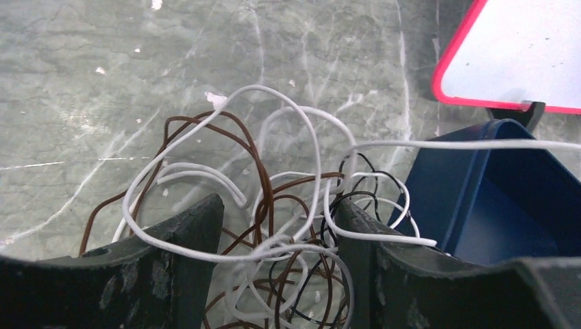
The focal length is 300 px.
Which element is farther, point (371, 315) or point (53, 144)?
point (53, 144)

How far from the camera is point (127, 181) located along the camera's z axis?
0.510ft

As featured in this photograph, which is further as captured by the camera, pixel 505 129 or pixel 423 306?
pixel 505 129

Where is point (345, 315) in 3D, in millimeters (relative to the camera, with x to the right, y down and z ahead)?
(36, 95, 188)

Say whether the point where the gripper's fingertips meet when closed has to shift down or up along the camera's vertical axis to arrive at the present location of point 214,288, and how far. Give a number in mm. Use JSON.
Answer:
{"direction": "down", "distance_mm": 50}

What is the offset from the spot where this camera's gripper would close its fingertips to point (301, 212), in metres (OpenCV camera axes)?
(0.014, 0.012, 0.039)

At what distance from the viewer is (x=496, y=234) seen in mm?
248

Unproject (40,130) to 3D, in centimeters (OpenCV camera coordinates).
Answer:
(-12.4, -1.8, 14.5)

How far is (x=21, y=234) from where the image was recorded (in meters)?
0.14

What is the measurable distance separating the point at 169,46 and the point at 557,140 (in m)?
0.38

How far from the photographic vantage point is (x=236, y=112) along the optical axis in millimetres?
184

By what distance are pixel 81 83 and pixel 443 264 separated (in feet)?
0.60

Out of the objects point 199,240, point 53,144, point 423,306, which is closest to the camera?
point 423,306

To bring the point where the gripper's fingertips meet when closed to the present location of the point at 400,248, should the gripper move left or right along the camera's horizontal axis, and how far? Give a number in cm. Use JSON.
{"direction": "right", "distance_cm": 3.7}

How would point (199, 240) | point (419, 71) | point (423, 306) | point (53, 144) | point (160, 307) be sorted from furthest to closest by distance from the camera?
1. point (419, 71)
2. point (53, 144)
3. point (199, 240)
4. point (160, 307)
5. point (423, 306)

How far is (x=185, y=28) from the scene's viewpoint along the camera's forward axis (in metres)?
0.18

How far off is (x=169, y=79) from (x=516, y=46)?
23.5 centimetres

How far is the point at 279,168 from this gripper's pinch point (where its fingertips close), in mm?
42

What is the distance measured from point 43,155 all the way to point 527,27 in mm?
298

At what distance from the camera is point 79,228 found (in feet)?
0.47

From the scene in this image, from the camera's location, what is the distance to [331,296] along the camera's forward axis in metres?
0.19

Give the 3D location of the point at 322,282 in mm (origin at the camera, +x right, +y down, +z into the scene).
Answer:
(21, 73, 186)

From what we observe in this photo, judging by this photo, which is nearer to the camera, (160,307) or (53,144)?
(160,307)

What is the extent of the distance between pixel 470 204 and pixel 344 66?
0.417 ft

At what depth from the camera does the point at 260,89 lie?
7.52 inches

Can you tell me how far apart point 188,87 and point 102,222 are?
8.7 centimetres

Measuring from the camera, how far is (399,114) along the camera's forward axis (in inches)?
9.20
